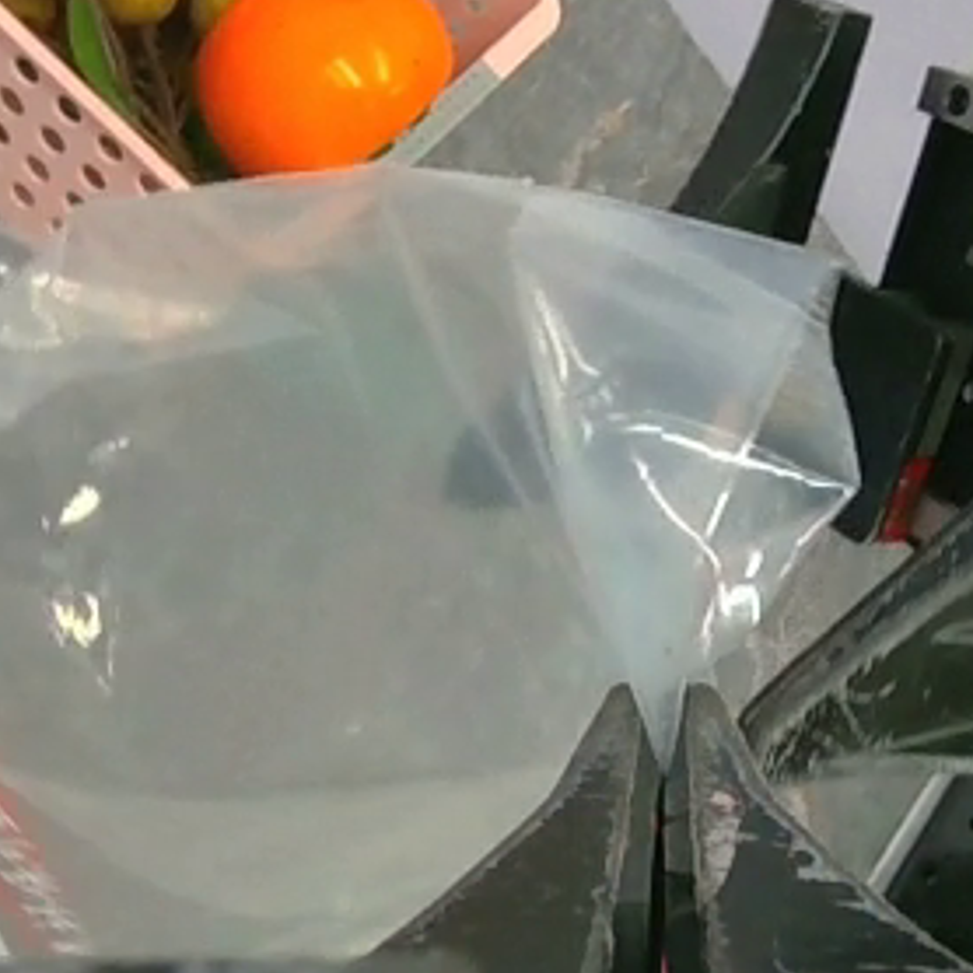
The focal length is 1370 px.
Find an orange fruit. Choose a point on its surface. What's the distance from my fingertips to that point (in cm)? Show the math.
Where the fingertips would meet: pixel (661, 710), depth ≈ 14.9 cm
Orange fruit: pixel (320, 57), depth ≈ 40.1 cm
Ahead = object depth - fingertip depth = 40.1 - 14.9 = 25.2 cm
Right of the fingertips ≈ -10.4 cm
Down from the fingertips ≈ -15.9 cm
Total distance = √(ahead² + right² + down²) = √(25.2² + (-10.4)² + (-15.9)²) = 31.6 cm
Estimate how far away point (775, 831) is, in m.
0.100
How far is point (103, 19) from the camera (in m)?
0.407
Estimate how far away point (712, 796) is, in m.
0.108
